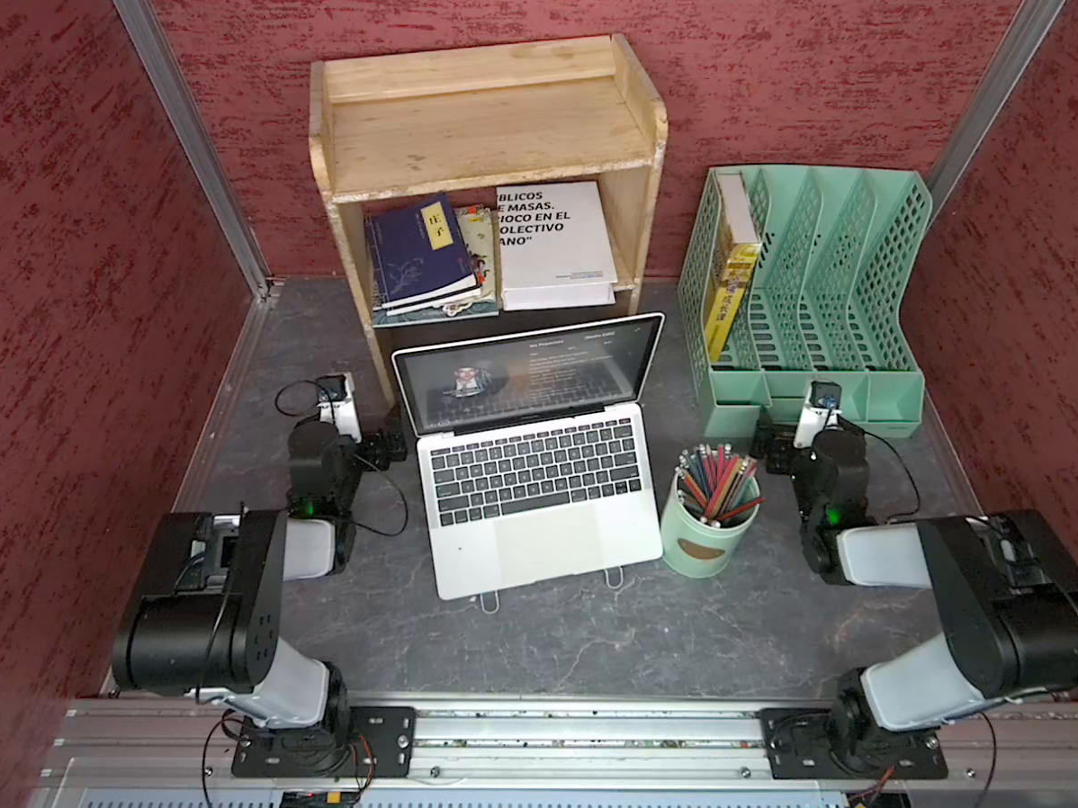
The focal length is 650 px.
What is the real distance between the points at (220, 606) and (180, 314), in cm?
69.2
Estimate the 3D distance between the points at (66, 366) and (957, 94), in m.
1.271
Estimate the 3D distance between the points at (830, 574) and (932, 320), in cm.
62.9
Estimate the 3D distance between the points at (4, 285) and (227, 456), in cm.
41.1
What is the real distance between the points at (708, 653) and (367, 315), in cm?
62.1
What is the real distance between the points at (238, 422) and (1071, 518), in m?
1.188
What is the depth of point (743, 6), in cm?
87.5
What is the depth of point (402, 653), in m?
0.817
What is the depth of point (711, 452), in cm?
82.2
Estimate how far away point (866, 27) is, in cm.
90.0
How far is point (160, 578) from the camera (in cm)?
47.6
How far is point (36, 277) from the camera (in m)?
0.717
